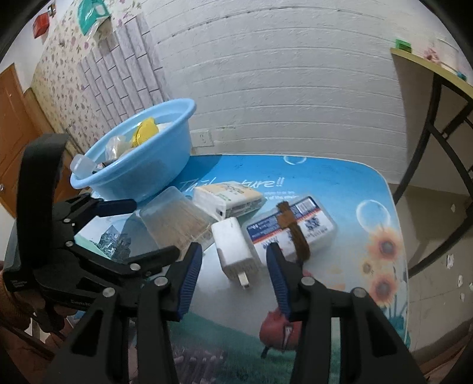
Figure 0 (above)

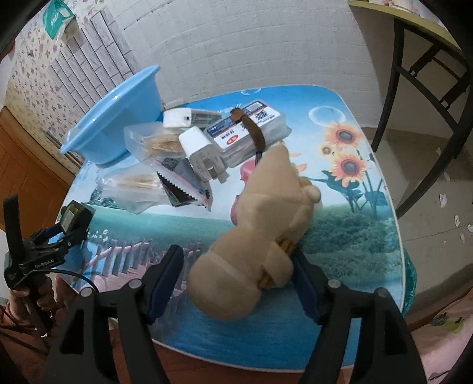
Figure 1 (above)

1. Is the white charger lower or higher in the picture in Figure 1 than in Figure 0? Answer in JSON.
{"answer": "higher"}
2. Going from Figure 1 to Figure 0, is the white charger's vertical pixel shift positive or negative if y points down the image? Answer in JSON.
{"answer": "positive"}
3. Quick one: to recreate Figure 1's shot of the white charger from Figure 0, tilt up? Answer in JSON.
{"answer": "no"}
